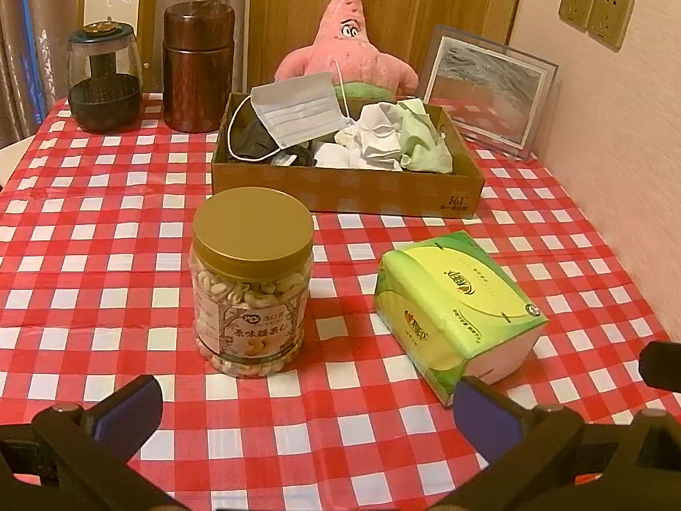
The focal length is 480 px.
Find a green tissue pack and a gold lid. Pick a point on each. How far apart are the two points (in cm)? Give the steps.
Green tissue pack: pixel (456, 305), depth ≈ 37.2 cm
Gold lid: pixel (252, 227), depth ≈ 35.1 cm
Gap in the image plane ≈ 17.1 cm
Depth gap = 37.2 − 35.1 = 2.1 cm
Straight-line distance = √(gap in the image plane² + depth gap²) = √(17.1² + 2.1²) = 17.2 cm
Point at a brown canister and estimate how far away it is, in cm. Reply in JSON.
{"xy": [199, 68], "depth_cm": 65.1}
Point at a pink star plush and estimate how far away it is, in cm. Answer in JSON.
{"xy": [350, 52], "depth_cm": 67.9}
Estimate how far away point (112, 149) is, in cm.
65.9
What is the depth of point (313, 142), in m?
0.660
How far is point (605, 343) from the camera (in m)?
0.456
